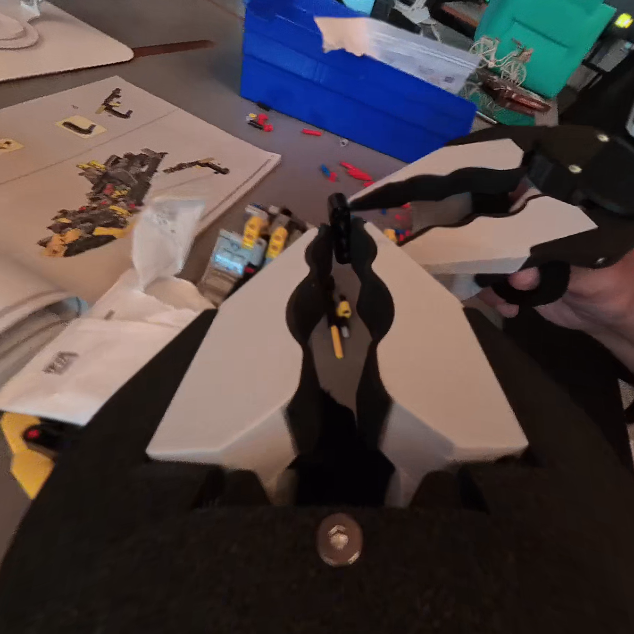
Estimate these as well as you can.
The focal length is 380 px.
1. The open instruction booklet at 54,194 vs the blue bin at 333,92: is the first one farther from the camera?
no
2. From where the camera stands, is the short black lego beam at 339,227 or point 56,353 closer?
The short black lego beam at 339,227 is closest.
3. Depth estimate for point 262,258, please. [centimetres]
It's about 23.2 centimetres away.
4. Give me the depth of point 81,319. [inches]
Roughly 7.9 inches.
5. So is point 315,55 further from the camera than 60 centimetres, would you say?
no
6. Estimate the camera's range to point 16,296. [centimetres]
It's roughly 18.2 centimetres from the lens.
